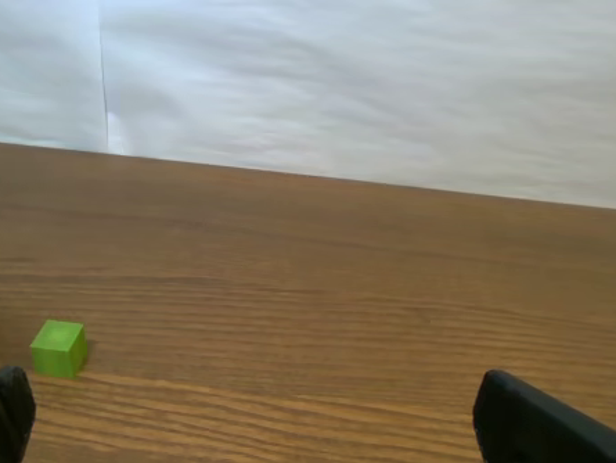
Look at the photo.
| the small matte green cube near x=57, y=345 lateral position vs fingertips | Left 5.4 inches |
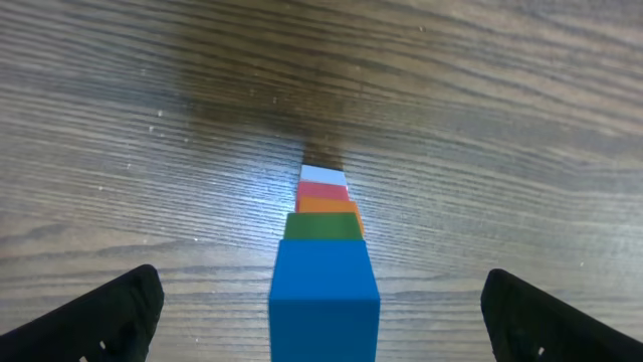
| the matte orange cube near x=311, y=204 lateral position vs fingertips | Left 0.3 inches |
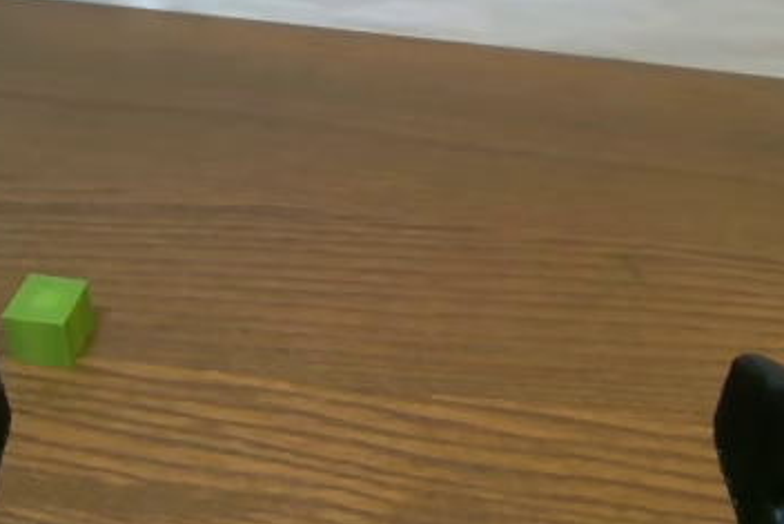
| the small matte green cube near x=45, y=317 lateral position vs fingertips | Left 5.4 inches |
